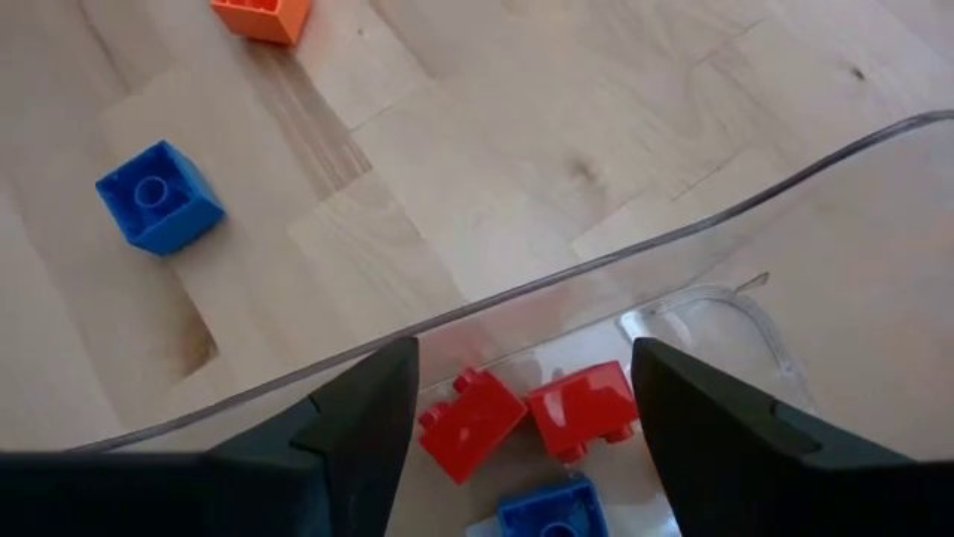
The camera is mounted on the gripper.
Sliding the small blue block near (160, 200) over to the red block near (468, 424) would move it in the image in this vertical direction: down.
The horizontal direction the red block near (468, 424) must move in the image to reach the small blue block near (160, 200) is left.
